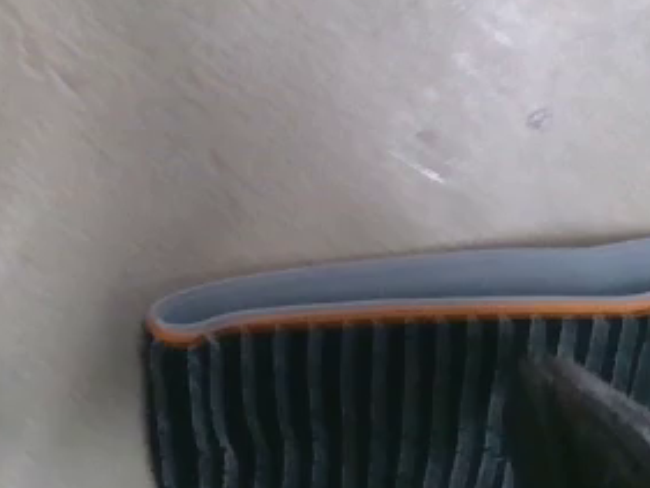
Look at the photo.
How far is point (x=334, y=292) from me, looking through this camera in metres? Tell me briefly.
The distance from the camera to point (x=334, y=292) is 0.157 m.
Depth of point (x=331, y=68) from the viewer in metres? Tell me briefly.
Looking through the camera, point (x=331, y=68) is about 0.148 m away.
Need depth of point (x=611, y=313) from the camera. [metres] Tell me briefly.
The camera's distance to point (x=611, y=313) comes out to 0.167 m.
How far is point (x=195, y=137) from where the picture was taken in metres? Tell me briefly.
The camera is separated from point (x=195, y=137) by 0.147 m.
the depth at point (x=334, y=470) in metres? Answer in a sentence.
From the look of it, point (x=334, y=470) is 0.165 m from the camera.
